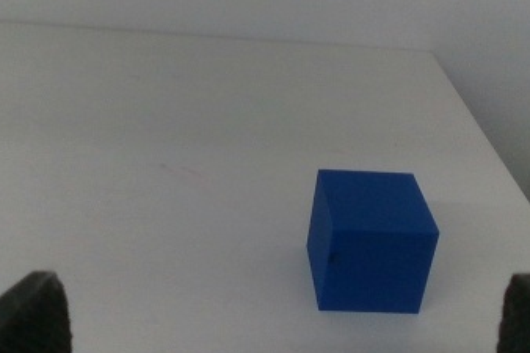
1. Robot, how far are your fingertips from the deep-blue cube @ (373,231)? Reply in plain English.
My estimate: 208 millimetres.
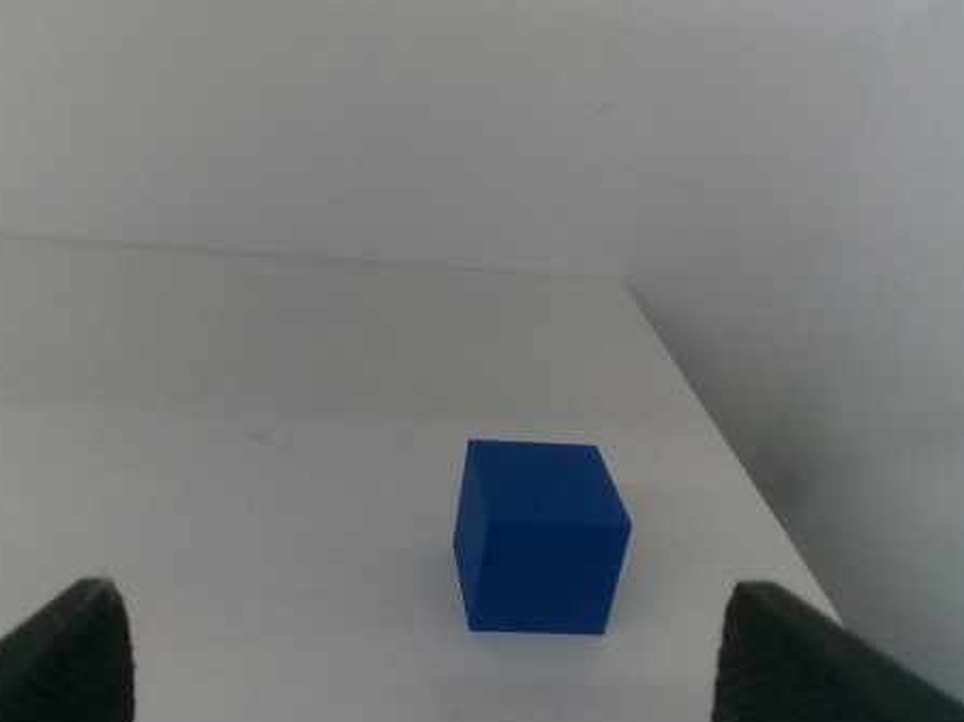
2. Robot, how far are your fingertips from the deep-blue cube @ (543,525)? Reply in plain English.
My estimate: 209 millimetres.
